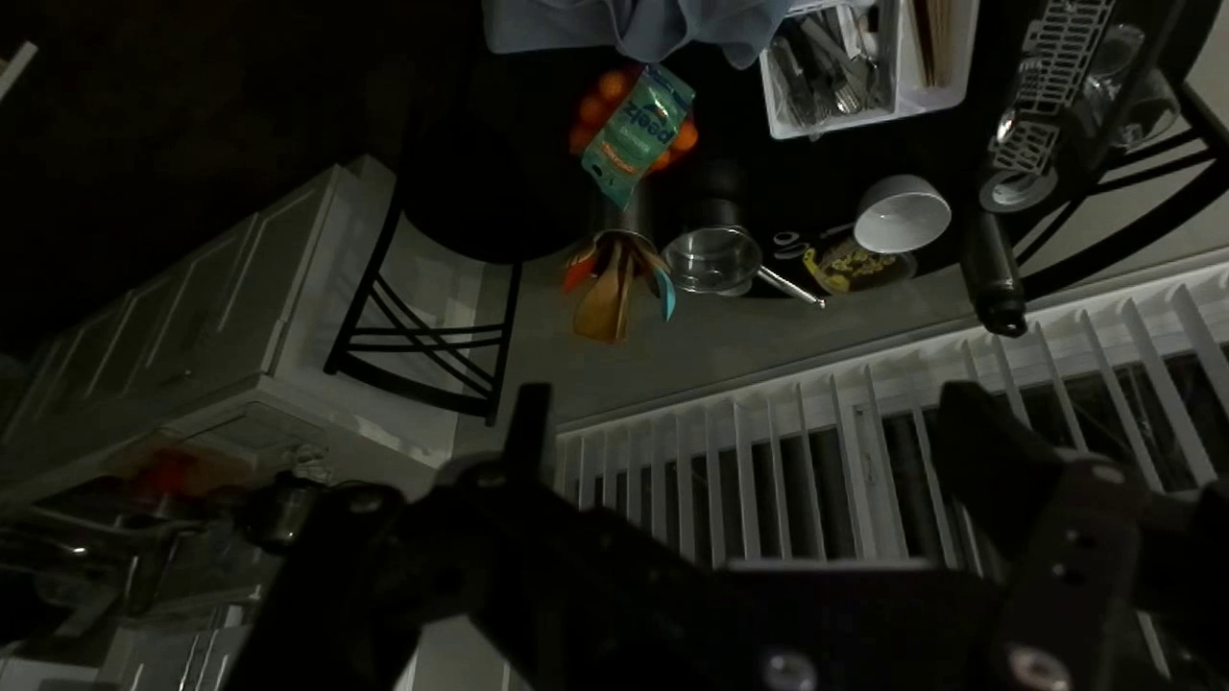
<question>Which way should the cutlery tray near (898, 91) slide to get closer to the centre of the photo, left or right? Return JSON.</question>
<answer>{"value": "left"}</answer>
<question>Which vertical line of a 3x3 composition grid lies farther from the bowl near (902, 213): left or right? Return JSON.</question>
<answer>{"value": "left"}</answer>
